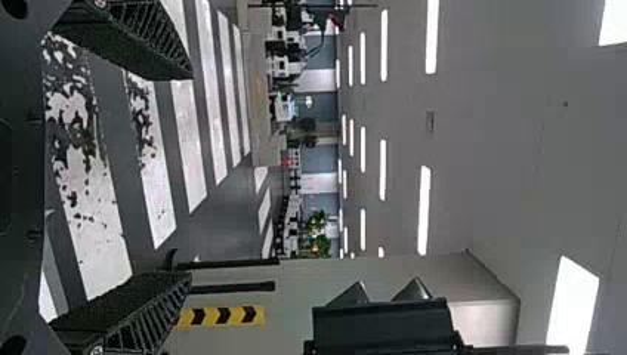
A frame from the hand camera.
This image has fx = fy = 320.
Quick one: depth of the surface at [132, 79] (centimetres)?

roughly 216.6 cm

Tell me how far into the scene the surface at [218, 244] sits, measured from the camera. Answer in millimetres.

roughly 3974 mm

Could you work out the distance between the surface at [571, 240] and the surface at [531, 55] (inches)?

roughly 48.0 in

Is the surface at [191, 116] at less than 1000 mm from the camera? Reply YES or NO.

NO

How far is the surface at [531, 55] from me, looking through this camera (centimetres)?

roughly 212.9 cm

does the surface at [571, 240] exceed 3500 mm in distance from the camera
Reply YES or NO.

NO

